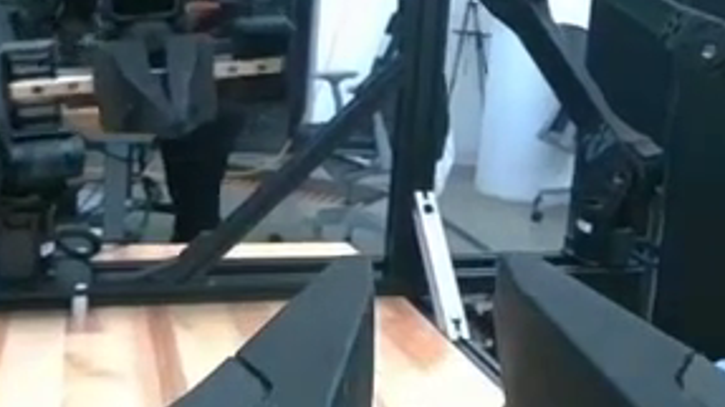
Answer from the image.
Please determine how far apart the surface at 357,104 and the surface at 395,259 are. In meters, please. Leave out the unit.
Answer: 0.169
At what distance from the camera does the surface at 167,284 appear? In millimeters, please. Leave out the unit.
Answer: 785
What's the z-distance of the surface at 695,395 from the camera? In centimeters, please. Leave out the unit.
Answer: 6.8
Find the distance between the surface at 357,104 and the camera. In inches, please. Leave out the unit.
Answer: 31.5
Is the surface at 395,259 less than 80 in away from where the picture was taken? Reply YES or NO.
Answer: YES
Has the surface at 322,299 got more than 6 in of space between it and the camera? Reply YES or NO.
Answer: NO
